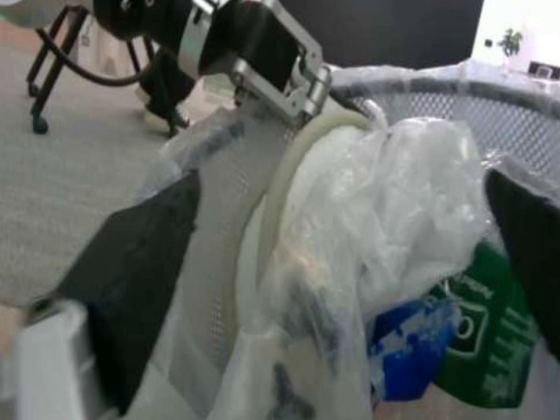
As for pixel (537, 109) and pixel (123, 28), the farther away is pixel (123, 28).
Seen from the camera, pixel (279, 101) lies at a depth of 8.7 inches.
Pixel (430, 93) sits 8.8 inches from the camera.
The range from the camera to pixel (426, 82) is 8.9 inches.
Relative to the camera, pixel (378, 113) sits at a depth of 9.0 inches.
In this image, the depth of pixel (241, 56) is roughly 8.5 inches.
